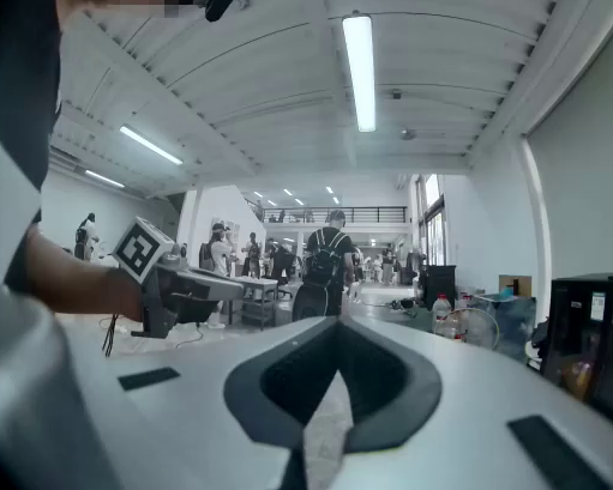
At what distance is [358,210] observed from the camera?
6298 mm

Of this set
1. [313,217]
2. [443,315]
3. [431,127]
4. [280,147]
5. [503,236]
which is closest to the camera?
[503,236]

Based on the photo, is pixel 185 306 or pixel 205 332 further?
pixel 205 332

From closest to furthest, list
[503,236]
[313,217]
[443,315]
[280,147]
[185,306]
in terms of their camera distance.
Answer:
1. [185,306]
2. [503,236]
3. [443,315]
4. [280,147]
5. [313,217]

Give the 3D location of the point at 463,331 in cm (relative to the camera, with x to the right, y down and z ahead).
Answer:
(174.9, 106.8, 152.0)

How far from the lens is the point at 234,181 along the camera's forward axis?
3622 mm

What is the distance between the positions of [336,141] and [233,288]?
276.2 centimetres

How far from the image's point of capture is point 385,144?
89.70 inches

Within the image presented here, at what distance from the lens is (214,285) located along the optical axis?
24.6cm

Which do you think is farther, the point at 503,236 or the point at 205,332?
the point at 205,332

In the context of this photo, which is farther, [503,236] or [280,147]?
[280,147]

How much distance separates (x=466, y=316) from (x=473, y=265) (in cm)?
119.8

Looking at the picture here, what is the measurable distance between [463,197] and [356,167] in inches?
82.22

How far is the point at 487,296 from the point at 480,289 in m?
0.923

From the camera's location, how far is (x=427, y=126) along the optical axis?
1707 millimetres

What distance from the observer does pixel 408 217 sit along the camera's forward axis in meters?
5.655

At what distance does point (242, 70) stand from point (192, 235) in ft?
11.402

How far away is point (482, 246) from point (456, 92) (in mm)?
2157

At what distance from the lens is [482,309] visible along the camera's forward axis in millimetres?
1231

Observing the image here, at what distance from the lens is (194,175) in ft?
13.326

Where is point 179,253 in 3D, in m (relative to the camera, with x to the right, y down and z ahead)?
(-0.195, 0.016, 0.257)

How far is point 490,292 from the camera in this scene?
168.9cm

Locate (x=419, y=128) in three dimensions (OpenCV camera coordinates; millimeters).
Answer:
(1454, -1541, 1792)
